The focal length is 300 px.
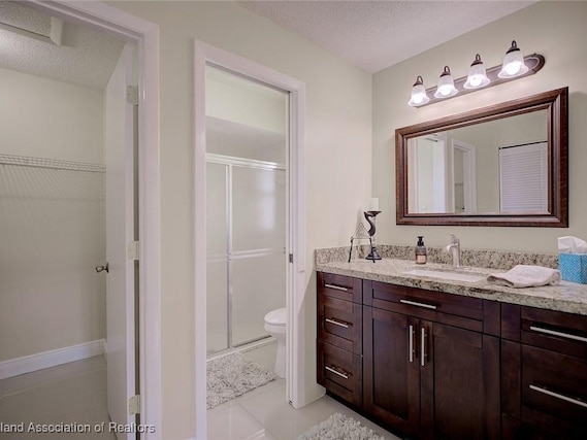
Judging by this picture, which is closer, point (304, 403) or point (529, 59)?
point (529, 59)

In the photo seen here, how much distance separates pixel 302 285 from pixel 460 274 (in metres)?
0.99

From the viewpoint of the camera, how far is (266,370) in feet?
8.40

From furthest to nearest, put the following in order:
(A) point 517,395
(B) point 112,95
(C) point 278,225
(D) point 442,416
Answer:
(C) point 278,225
(B) point 112,95
(D) point 442,416
(A) point 517,395

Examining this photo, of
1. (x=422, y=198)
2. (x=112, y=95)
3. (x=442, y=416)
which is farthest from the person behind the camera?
(x=422, y=198)

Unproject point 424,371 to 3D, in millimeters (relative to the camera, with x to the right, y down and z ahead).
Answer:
(685, 791, 1553)

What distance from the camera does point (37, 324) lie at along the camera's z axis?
2579 millimetres

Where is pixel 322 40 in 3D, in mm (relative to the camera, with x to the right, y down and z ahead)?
(204, -1259, 2097)

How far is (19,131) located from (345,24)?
2.72m

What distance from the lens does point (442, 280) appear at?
1502 mm

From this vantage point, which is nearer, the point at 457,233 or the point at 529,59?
the point at 529,59

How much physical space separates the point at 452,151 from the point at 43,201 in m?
3.34

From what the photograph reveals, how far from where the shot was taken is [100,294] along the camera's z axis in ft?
9.45

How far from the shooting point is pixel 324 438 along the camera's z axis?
5.53ft

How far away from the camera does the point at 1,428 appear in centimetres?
182

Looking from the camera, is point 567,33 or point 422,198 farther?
point 422,198

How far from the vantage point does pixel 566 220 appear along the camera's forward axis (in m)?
1.63

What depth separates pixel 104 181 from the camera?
287 centimetres

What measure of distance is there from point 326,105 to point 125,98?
52.1 inches

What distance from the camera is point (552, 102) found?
167cm

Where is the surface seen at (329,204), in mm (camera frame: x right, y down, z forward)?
(273, -116, 2245)

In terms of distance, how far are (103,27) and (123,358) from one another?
1.60 metres

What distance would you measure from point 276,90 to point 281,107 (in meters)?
1.24
